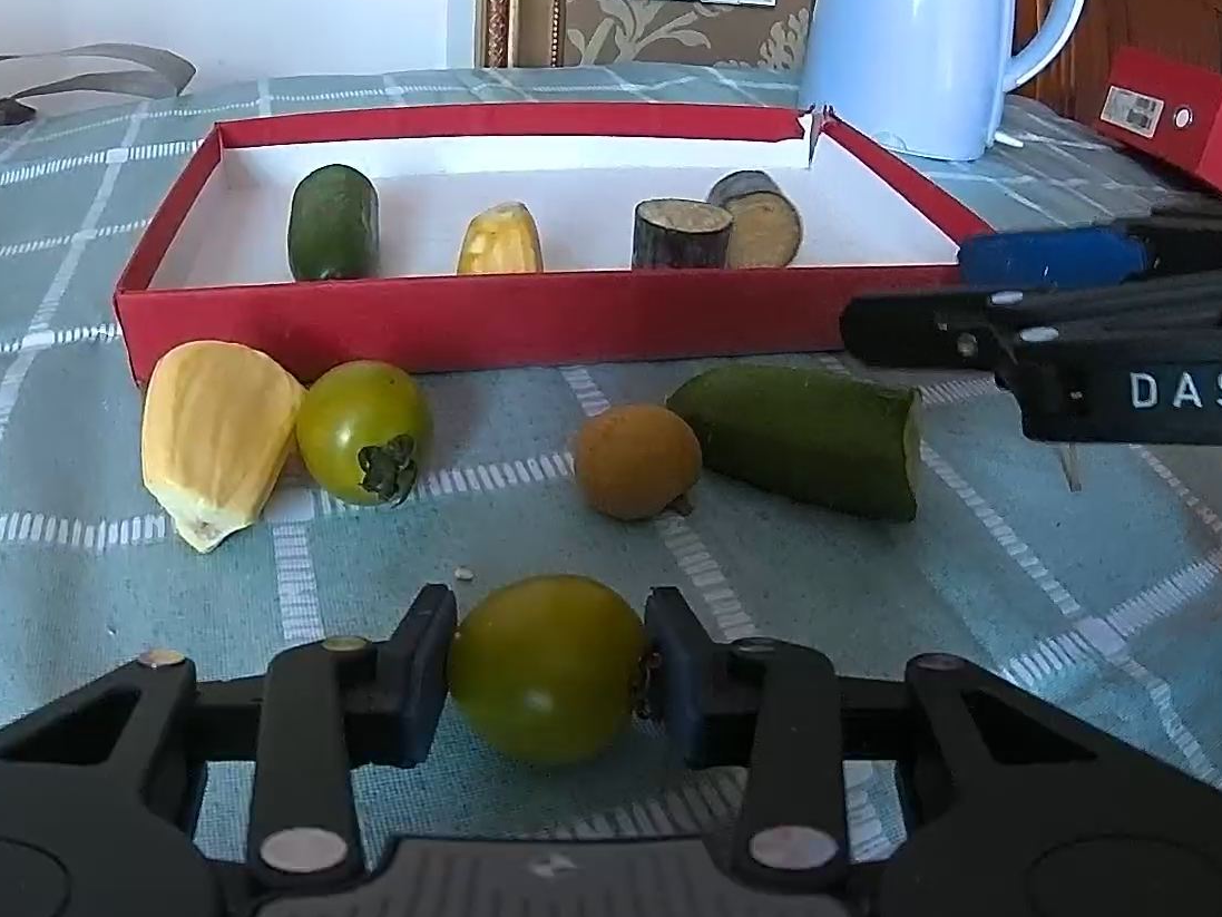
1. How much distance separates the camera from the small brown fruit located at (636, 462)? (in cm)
19.5 cm
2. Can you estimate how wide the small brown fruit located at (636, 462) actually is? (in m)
0.032 m
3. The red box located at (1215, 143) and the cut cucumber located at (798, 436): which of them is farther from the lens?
The red box
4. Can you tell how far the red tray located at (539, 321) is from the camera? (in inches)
9.6 in
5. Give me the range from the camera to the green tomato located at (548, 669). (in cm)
12.5 cm
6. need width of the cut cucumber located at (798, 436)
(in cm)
3.5 cm
